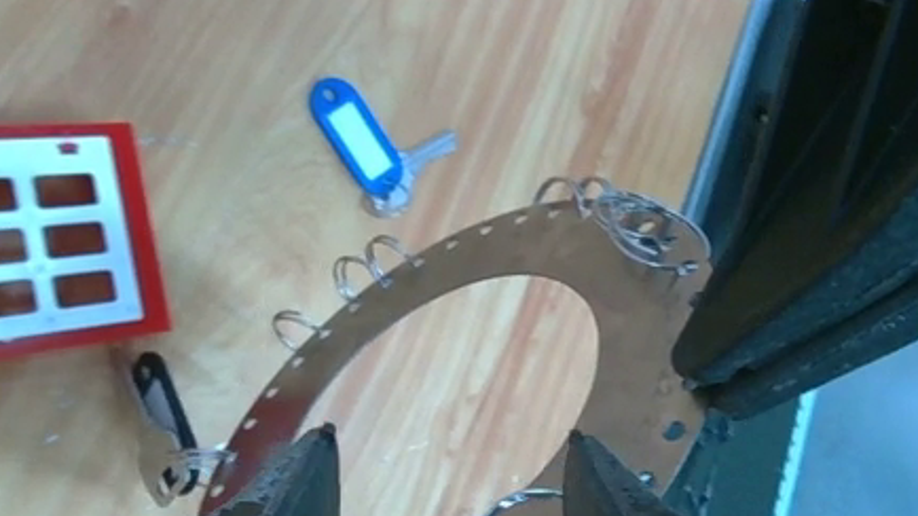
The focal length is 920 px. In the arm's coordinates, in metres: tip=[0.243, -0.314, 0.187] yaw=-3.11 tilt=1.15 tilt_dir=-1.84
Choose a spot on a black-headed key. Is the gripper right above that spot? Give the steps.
Black-headed key: pixel (157, 400)
Going straight down, the gripper lands at: (143, 467)
Offset right in the picture: about 0.003 m
Offset up in the picture: about 0.022 m
Picture right, in the arm's axes = (cos(yaw), sin(yaw)) = (cos(-3.11), sin(-3.11)) = (-1.000, -0.032)
Picture up, in the arm's axes = (-sin(yaw), cos(yaw)) = (0.032, -1.000)
Move = offset right * picture right + offset up * picture up = 0.003 * (-1.000, -0.032) + 0.022 * (0.032, -1.000) = (-0.002, -0.022) m
New position = tip + move = (0.243, -0.314) + (-0.002, -0.022) = (0.241, -0.336) m
Distance to move = sqrt((-0.002)^2 + (-0.022)^2) = 0.022 m
Lined up (within 0.02 m)? 0.022 >= 0.02, so no
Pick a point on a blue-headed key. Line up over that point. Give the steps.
Blue-headed key: pixel (360, 142)
Going straight down, the gripper lands at: (143, 467)
Offset right in the picture: about 0.072 m
Offset up in the picture: about 0.126 m
Picture right, in the arm's axes = (cos(yaw), sin(yaw)) = (cos(-3.11), sin(-3.11)) = (-1.000, -0.032)
Picture up, in the arm's axes = (-sin(yaw), cos(yaw)) = (0.032, -1.000)
Move = offset right * picture right + offset up * picture up = 0.072 * (-1.000, -0.032) + 0.126 * (0.032, -1.000) = (-0.068, -0.128) m
New position = tip + move = (0.243, -0.314) + (-0.068, -0.128) = (0.175, -0.442) m
Distance to move = sqrt((-0.068)^2 + (-0.128)^2) = 0.145 m
Lined up before the move (within 0.02 m)? 0.145 >= 0.02, so no
